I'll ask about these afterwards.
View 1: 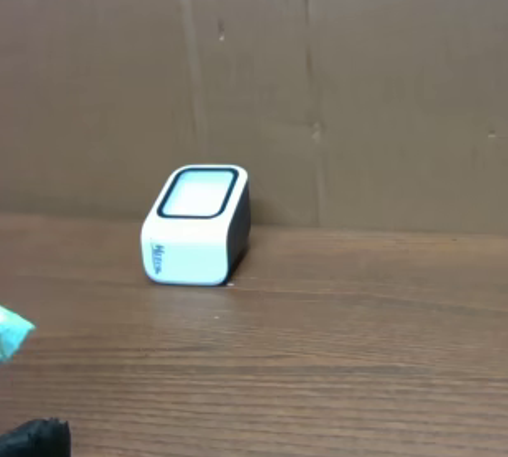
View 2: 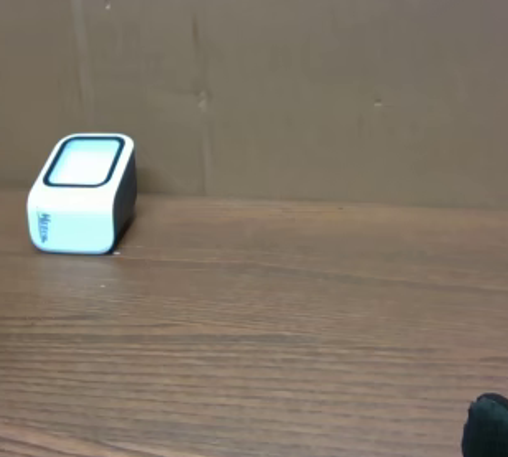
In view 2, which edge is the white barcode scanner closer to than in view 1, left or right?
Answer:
left
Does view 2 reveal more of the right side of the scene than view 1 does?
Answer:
yes
